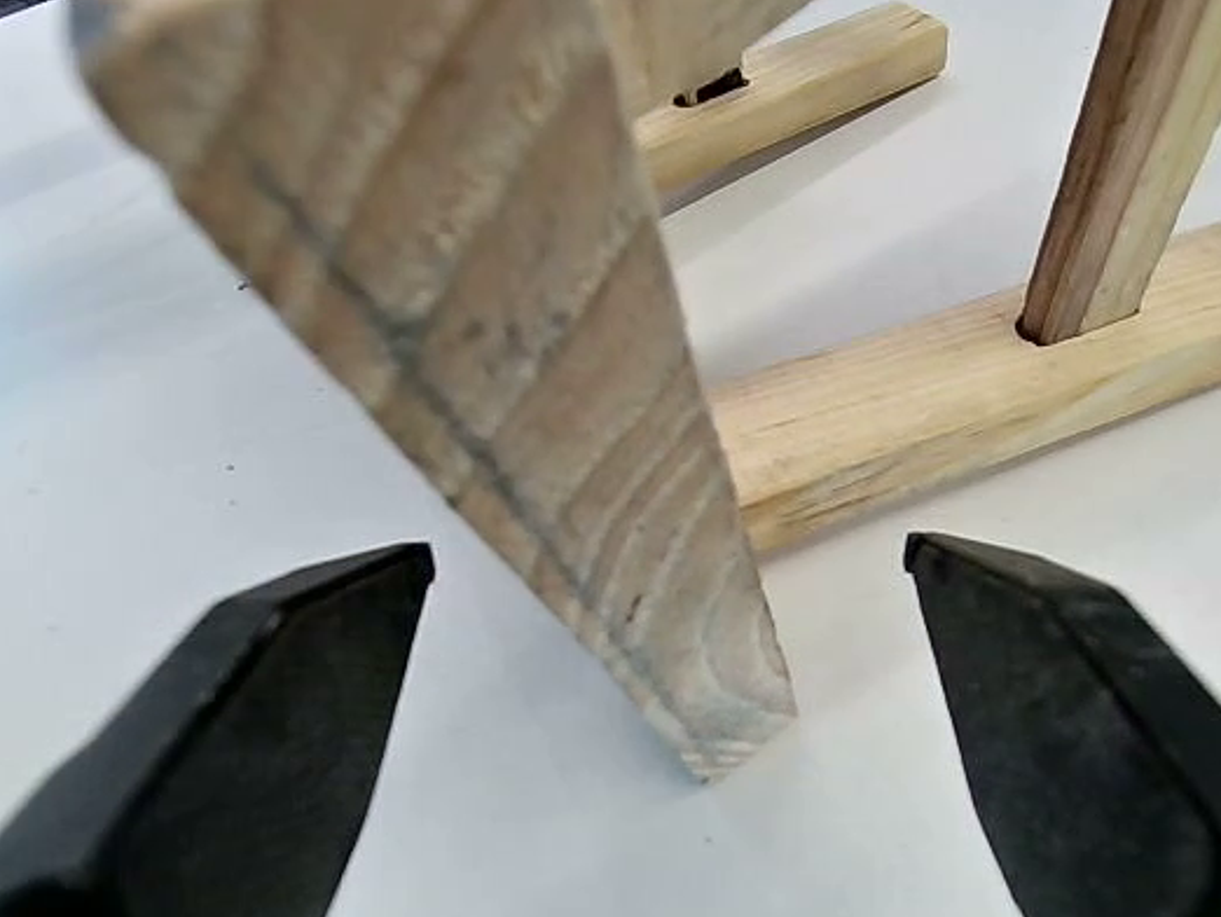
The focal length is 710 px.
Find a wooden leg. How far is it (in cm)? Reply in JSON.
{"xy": [356, 59], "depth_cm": 4.5}
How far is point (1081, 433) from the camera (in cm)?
17.9
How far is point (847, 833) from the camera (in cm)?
13.4
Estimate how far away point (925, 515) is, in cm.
17.2
